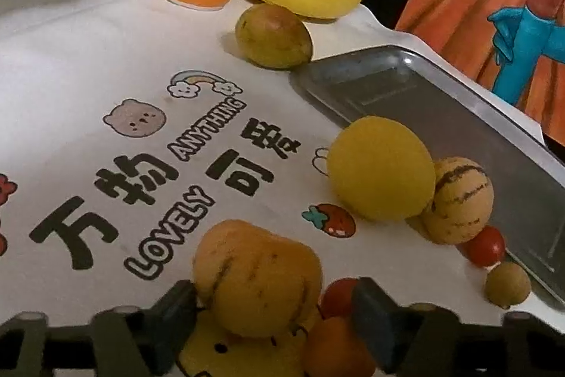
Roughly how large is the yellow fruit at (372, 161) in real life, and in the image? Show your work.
Real size: about 6.2 cm
Endpoints: (342, 131), (421, 210)
Apparent size = sqrt((421 - 342)^2 + (210 - 131)^2) = 112 px
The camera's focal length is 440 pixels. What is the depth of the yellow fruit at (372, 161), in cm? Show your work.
Distance = focal length * real size / apparent size = 440 * 6.2 / 112 = 24.4 cm
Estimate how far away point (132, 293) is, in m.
0.166
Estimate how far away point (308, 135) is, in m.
0.306
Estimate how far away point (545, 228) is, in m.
0.317
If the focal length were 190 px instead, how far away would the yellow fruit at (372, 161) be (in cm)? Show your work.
Distance = focal length * real size / apparent size = 190 * 6.2 / 112 = 10.5 cm
